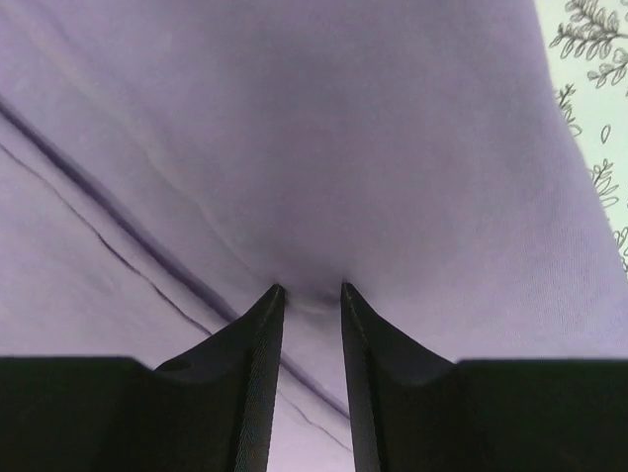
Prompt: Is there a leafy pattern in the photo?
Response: Yes, at the upper right.

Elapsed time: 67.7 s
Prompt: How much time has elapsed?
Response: 67.7 s

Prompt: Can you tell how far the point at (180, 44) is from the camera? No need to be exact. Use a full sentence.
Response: The distance between the lens and the point at (180, 44) is 10 cm.

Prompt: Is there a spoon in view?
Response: No, there is no spoon in view.

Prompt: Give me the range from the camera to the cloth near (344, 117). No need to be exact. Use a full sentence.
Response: Looking through the camera, the cloth near (344, 117) is about 12 cm away.

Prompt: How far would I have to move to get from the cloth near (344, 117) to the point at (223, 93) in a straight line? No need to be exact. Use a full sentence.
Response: A string stretched from the cloth near (344, 117) to the point at (223, 93) would measure 4 cm.

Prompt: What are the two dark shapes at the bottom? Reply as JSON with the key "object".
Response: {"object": "gripper fingers"}

